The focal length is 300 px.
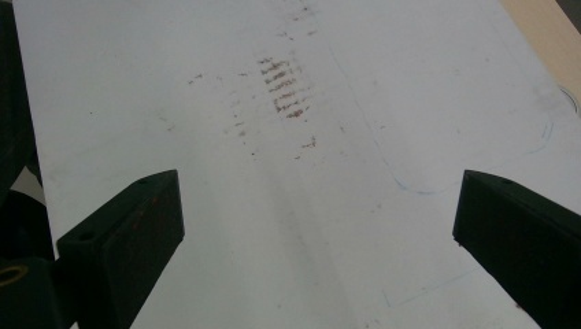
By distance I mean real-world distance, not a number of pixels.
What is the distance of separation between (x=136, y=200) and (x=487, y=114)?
1.079ft

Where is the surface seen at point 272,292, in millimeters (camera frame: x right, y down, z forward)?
(-15, 107, 247)

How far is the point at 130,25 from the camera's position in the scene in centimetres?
31.3

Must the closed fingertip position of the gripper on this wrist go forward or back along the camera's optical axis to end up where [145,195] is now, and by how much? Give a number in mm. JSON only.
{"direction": "back", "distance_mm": 36}

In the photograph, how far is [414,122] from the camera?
0.956ft

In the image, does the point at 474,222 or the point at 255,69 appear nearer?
the point at 474,222

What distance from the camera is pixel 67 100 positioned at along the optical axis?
0.29 metres

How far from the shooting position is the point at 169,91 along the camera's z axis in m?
0.29

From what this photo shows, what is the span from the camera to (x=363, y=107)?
0.965ft

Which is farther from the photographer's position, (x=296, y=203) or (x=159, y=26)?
(x=159, y=26)

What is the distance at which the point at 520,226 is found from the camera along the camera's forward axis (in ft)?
0.23

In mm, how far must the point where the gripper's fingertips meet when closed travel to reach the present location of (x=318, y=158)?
168

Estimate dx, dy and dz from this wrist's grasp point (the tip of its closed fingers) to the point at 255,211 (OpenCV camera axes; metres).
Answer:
(-0.039, 0.036, 0.152)

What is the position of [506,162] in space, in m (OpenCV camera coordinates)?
(0.207, -0.001, 0.283)

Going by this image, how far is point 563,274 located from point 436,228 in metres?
0.22

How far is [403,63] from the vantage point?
30.9cm

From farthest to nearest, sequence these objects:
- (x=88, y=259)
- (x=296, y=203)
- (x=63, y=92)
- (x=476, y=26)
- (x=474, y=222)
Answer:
(x=476, y=26)
(x=63, y=92)
(x=296, y=203)
(x=474, y=222)
(x=88, y=259)

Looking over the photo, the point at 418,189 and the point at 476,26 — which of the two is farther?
the point at 476,26

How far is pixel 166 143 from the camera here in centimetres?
28.0

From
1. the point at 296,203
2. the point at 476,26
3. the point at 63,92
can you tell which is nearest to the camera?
the point at 296,203

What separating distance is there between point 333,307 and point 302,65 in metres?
0.23

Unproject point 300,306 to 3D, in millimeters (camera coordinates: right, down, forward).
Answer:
(9, 117, 245)

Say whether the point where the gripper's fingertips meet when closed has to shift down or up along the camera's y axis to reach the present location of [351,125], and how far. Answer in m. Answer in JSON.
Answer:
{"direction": "up", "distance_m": 0.044}

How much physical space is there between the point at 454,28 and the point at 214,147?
0.938 feet

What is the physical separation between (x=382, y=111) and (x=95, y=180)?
278mm

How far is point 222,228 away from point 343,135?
141mm

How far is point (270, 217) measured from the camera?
0.865 feet
